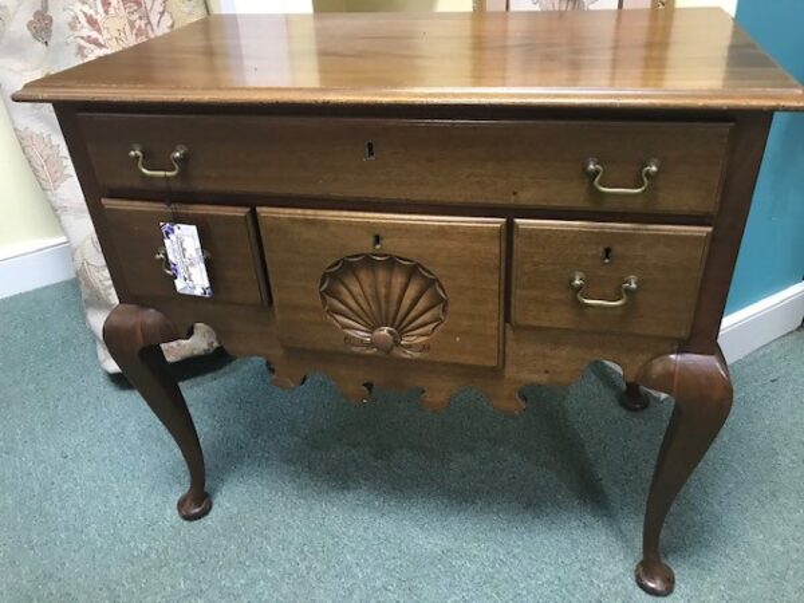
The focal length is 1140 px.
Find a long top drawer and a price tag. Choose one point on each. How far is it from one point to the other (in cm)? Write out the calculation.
Long top drawer: pixel (422, 162), depth ≈ 128.3 cm
Price tag: pixel (186, 259), depth ≈ 141.2 cm
Offset in the image plane ≈ 30.6 cm
Depth offset = 141.2 - 128.3 = 12.9 cm
Distance = sqrt(offset in the image plane^2 + depth offset^2) = sqrt(30.6^2 + 12.9^2) = 33.2 cm
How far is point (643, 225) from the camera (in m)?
1.260
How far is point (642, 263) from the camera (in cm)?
127.8
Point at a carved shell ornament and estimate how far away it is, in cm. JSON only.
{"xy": [383, 303], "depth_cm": 139.7}
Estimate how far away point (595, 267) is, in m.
1.295
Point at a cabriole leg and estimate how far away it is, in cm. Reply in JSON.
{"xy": [680, 445], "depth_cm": 139.9}
